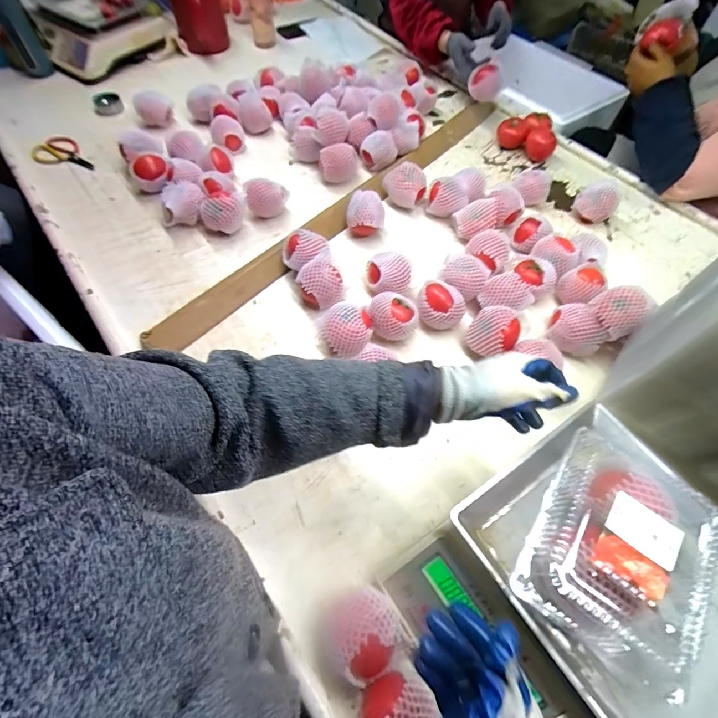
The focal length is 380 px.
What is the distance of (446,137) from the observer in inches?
39.45

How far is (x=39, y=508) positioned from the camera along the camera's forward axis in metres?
0.149

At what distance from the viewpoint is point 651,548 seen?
0.341 metres

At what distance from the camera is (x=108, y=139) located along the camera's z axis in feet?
3.203

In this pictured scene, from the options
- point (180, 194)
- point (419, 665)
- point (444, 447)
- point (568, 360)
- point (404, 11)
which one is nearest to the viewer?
point (419, 665)

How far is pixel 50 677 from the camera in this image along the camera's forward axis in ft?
0.454

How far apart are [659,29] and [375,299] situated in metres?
0.904

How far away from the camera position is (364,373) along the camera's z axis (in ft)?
1.182

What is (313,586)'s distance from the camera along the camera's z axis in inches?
19.57

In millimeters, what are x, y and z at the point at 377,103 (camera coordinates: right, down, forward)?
(43, -617, 917)

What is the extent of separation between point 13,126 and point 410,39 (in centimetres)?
107.1

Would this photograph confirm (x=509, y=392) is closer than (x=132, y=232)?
Yes

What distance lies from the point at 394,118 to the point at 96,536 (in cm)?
100.0

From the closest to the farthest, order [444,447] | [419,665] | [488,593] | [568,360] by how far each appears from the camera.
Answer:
[419,665], [488,593], [444,447], [568,360]

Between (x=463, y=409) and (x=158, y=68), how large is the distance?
142.8cm

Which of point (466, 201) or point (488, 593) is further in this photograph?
point (466, 201)

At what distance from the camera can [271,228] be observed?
0.831 m

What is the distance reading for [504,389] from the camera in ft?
1.181

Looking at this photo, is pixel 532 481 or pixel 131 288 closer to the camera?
pixel 532 481

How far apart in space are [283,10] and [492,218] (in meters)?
1.039

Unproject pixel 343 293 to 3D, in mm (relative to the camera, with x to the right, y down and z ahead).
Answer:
(-29, -119, 691)

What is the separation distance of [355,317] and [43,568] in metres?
0.518

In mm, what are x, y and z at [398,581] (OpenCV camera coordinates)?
(47, 267, 456)
